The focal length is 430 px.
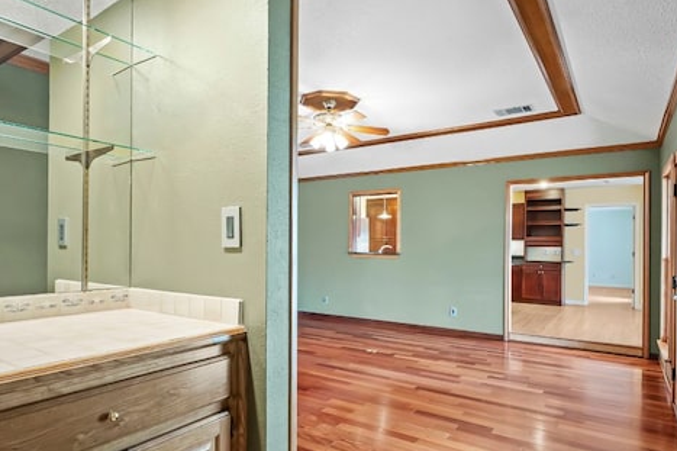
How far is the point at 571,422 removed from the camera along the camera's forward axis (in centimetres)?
285

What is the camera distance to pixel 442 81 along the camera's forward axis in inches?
139

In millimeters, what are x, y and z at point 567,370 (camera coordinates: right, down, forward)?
(2183, 1388, 4079)

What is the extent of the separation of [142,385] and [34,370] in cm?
25

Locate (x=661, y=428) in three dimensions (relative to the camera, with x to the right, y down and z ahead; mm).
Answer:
(2106, 1326, 2770)

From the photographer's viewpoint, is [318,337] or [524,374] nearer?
[524,374]

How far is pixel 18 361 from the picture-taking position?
93cm

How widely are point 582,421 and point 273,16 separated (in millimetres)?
3094

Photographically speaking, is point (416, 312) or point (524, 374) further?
point (416, 312)

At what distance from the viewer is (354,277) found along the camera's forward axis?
6684mm

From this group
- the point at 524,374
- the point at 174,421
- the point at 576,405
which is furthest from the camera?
the point at 524,374

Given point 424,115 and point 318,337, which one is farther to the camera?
point 318,337

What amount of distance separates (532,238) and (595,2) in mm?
7359

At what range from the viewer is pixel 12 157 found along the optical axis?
156 centimetres

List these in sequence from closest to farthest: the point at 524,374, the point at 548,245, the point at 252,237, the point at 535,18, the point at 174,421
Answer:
1. the point at 174,421
2. the point at 252,237
3. the point at 535,18
4. the point at 524,374
5. the point at 548,245

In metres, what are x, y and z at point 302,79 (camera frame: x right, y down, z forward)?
(-0.29, -1.15, 3.50)

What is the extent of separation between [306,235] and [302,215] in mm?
348

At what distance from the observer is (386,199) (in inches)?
261

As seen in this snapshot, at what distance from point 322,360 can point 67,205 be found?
10.7ft

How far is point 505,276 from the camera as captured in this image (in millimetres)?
5366

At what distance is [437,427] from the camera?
2761 mm

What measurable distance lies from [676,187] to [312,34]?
3.18 metres

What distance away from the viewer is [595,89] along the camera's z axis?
359 cm
